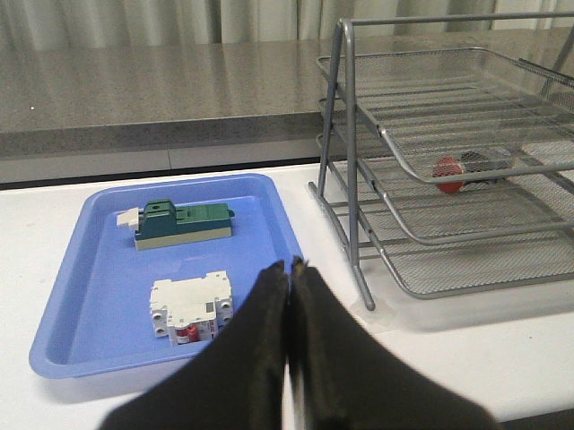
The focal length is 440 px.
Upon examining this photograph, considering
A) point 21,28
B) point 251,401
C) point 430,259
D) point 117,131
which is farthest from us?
point 21,28

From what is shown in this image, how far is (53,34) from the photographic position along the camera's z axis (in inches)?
46.10

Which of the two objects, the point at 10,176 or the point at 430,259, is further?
the point at 10,176

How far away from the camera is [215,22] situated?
3.996 ft

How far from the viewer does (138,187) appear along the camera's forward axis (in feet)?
2.086

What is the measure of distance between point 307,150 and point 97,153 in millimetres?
343

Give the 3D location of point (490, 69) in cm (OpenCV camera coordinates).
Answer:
(28.9, -18.0, 63.4)

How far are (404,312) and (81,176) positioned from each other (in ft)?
1.812

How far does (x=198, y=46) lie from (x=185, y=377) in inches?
48.42

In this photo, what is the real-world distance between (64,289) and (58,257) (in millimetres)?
115

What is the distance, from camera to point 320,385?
0.216ft

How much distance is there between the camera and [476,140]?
0.459 meters

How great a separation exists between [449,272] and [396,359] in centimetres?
45.9

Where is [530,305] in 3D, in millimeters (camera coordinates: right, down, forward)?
(248, 113, 454)

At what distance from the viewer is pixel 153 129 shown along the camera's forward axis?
69.2 cm

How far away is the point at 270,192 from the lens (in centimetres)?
62.2

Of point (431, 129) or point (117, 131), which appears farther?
point (117, 131)

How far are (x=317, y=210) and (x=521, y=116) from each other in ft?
0.923

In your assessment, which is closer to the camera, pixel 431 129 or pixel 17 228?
pixel 431 129

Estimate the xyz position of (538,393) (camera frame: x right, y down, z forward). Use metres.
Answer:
(0.208, 0.165, 0.367)

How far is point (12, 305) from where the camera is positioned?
0.477 meters

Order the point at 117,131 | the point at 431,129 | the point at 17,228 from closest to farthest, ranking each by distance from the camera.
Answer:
1. the point at 431,129
2. the point at 17,228
3. the point at 117,131

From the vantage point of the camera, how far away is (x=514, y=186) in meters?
0.651
